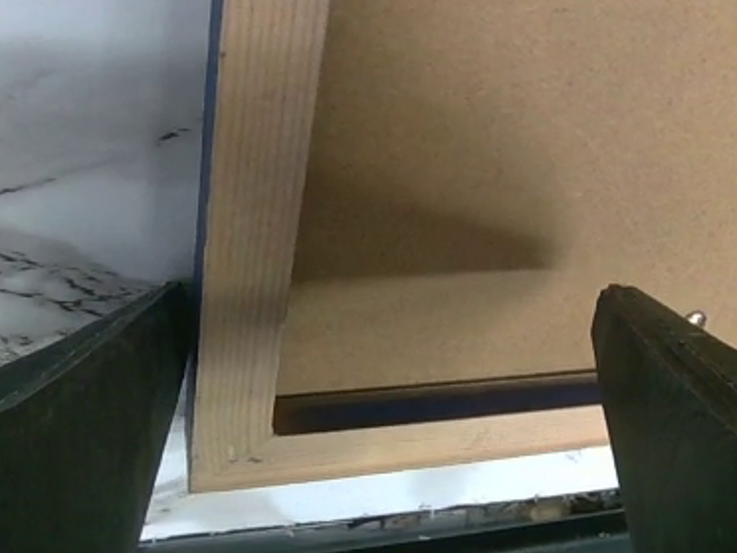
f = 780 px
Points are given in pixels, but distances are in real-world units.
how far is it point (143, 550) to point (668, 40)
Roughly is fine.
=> Looks like 18 cm.
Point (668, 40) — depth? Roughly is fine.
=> The camera is 15 cm from point (668, 40).
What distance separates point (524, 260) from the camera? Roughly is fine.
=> It's roughly 17 cm from the lens.
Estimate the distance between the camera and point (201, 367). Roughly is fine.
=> Estimated at 15 cm.
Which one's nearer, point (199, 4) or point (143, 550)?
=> The closer one is point (199, 4).
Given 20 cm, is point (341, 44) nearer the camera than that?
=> yes
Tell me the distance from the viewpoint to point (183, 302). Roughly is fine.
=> Approximately 15 cm.
